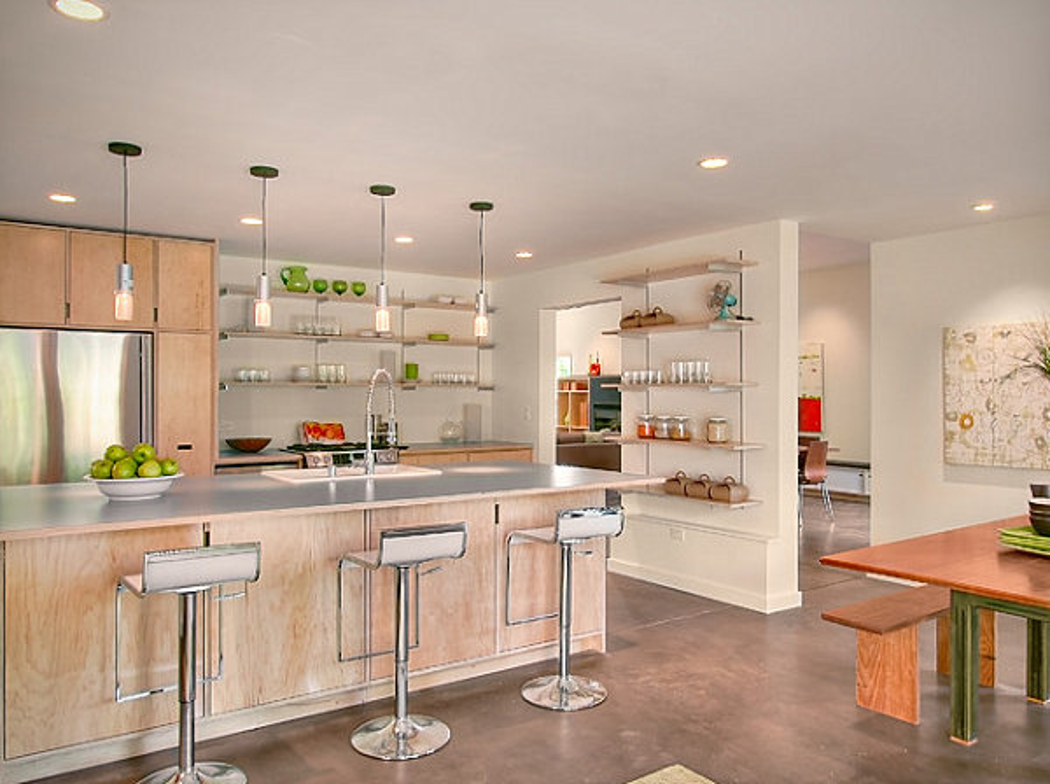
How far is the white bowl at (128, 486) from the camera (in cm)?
321.7
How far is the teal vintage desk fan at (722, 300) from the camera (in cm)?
532.0
